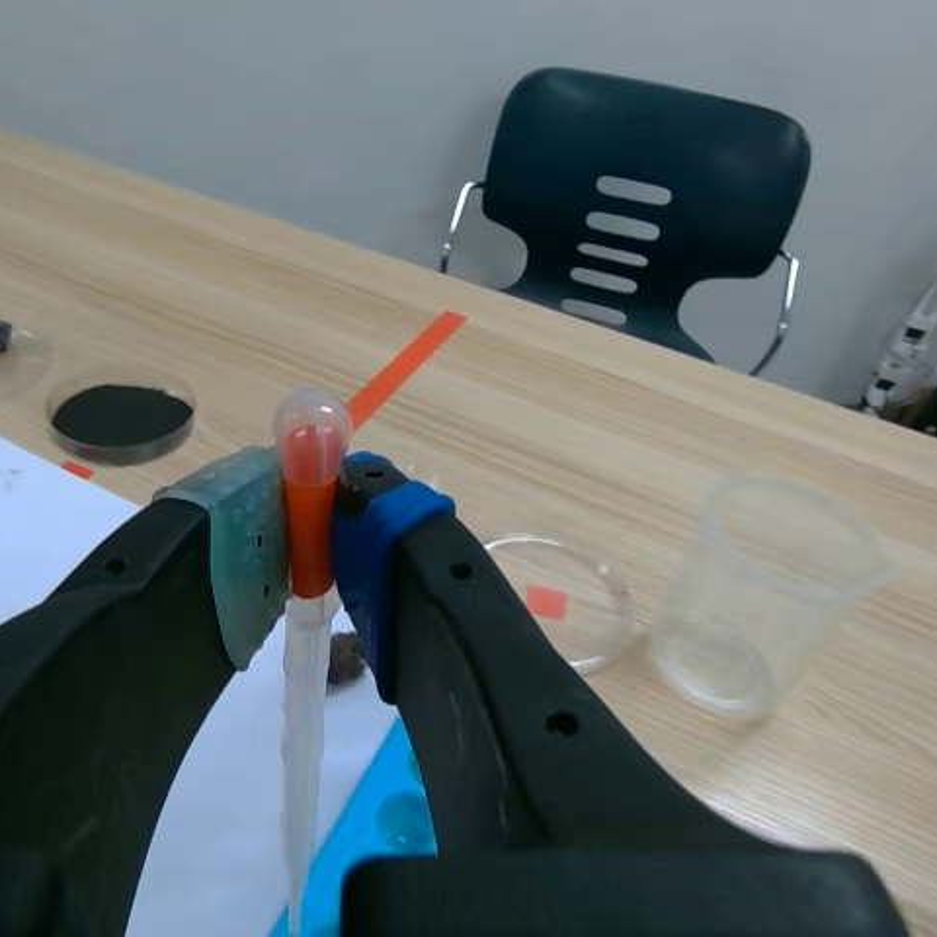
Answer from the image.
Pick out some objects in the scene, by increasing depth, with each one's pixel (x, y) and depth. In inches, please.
blue plastic tray: [387, 813], 9.3 in
black rock: [346, 658], 13.6 in
clear plastic cup: [770, 569], 14.1 in
clear petri dish: [580, 602], 16.2 in
petri dish with black powder: [108, 416], 18.7 in
dark green chair: [623, 196], 46.3 in

